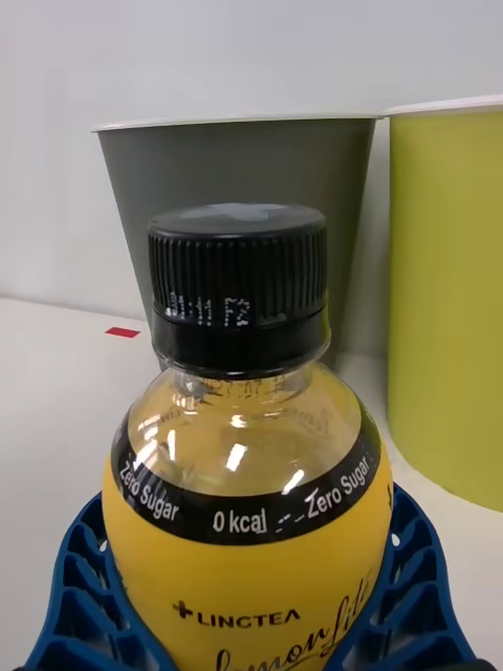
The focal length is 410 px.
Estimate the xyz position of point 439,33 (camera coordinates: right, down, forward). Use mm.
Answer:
(149, -236, 315)

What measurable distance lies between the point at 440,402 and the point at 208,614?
0.720 feet

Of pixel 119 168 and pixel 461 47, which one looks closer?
pixel 119 168

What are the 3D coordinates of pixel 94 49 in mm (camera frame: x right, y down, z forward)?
(-159, -301, 424)

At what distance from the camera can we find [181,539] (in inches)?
2.93

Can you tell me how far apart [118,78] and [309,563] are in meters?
0.49

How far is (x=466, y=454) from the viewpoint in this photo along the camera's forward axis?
25.4 cm

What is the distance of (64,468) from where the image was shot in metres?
0.31

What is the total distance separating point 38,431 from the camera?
35.2cm

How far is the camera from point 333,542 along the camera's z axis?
77 mm

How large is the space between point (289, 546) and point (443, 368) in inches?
7.95

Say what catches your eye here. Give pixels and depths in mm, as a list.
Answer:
- gray bin (241,169): 224 mm
- light green bin (452,295): 219 mm
- bottle (246,493): 75 mm

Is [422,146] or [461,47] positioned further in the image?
[461,47]

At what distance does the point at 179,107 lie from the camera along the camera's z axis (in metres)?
0.42

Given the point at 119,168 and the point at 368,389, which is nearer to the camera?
the point at 119,168

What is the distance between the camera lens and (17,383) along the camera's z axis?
428 mm

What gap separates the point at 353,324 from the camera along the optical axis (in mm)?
447

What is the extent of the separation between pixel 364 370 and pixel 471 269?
22.7 centimetres
